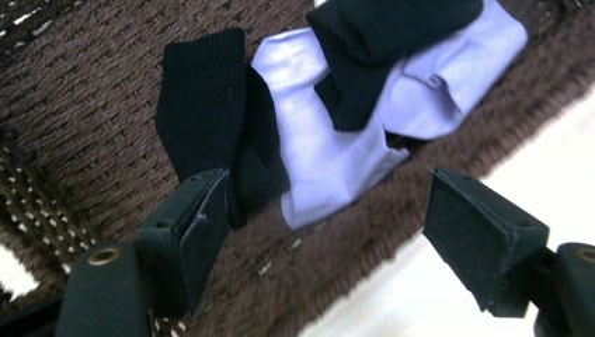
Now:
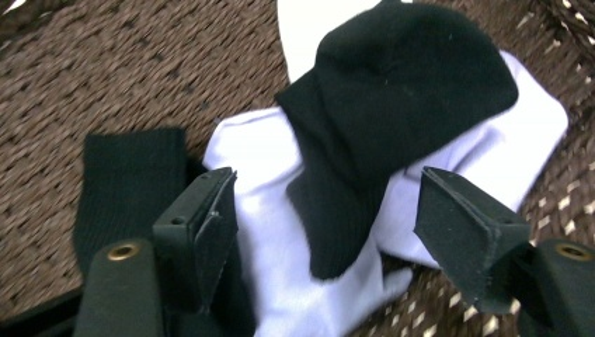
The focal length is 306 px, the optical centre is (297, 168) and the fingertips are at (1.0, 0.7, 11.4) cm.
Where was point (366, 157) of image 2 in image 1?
[375, 45]
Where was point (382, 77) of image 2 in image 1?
out of view
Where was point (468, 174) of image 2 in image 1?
[448, 72]
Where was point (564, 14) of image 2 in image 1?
out of view
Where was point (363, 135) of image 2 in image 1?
[373, 29]
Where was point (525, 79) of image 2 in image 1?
[497, 9]
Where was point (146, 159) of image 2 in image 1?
[215, 54]
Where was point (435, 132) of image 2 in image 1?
[425, 28]
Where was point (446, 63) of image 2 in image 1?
out of view
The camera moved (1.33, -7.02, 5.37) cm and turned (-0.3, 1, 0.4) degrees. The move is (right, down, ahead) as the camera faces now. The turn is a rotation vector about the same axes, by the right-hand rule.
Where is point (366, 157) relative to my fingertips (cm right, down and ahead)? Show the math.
In image 1: (375, 45)
Lens distortion: small
Without the rotation = (375, 45) rotated by (0.3, -1, -0.4) degrees = (369, 43)
Parallax in y = 43 - 157 = -114 px
Pixels from centre = 43 - 168 = -125 px
Depth = (focal length * move down - pixels from centre * move ahead) / parallax = (306 * (-7.02) - (-125) * 5.37) / (-114) = (-2148.12 - (-671.25)) / (-114) = -1476.87 / (-114) = 13.0 cm
Right of the camera = (x - centre x) * depth / focal length = (366 - 297) * 13.0 / 306 = 2.9 cm
Down from the camera = (y - centre y) * depth / focal length = (157 - 168) * 13.0 / 306 = -0.5 cm
From the fingertips = (right, down, depth) - fingertips = (2.9, -0.5, 13.0) - (1.0, 0.7, 11.4) = (1.9, -1.2, 1.6) cm
Is that point where the fingertips would close? no
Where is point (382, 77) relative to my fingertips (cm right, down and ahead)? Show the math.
In image 1: out of view, so can't triangulate
Depth by eye: about 13.3 cm
Right of the camera = (x - centre x) * depth / focal length = (382 - 297) * 13.3 / 306 = 3.7 cm
Down from the camera = (y - centre y) * depth / focal length = (77 - 168) * 13.3 / 306 = -4.0 cm
From the fingertips = (right, down, depth) - fingertips = (3.7, -4.0, 13.3) - (1.0, 0.7, 11.4) = (2.7, -4.7, 1.9) cm
Is that point where the fingertips would close? no
